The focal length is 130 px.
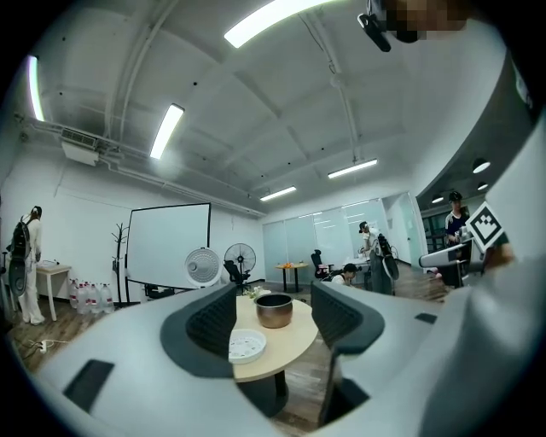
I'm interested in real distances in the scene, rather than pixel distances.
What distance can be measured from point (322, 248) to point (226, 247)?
3.08 metres

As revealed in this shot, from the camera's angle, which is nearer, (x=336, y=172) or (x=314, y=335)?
(x=314, y=335)

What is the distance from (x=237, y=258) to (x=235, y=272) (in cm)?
69.6

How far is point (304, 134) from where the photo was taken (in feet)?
9.04

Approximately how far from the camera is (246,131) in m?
2.56

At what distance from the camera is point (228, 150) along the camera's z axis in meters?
3.05

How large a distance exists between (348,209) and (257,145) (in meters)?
3.22

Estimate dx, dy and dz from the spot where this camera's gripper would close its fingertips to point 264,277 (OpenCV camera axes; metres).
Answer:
(-0.338, 2.254, 4.779)

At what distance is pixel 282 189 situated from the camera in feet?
11.60

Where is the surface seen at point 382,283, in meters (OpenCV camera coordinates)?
(2.032, 1.180, 1.812)

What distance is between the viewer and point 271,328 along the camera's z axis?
568 millimetres

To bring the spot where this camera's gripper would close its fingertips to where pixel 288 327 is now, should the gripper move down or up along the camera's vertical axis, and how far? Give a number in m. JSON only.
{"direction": "down", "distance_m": 0.523}

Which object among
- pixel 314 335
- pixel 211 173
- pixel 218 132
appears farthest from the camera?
pixel 211 173

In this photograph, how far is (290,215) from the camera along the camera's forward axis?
4.74m

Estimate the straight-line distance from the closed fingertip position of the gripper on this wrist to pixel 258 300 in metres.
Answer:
0.74

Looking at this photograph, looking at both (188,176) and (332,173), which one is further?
(188,176)

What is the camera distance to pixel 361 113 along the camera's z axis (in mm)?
2019

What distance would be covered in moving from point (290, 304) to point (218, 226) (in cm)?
380.1

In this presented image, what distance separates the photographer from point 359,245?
3253mm

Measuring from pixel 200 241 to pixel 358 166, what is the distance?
3.33 meters

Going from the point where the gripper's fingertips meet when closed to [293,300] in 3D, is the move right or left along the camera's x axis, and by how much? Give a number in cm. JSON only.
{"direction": "right", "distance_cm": 16.3}

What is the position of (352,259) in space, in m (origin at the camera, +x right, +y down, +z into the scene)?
(1.947, 0.969, 2.780)

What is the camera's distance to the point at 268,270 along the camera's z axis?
4.86m

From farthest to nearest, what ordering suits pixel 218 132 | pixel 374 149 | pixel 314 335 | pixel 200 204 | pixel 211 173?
pixel 211 173 > pixel 374 149 > pixel 218 132 > pixel 200 204 > pixel 314 335

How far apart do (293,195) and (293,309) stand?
4.38 m

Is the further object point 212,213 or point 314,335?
point 212,213

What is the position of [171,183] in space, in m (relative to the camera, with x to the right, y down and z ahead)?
(-2.348, -0.860, 2.443)
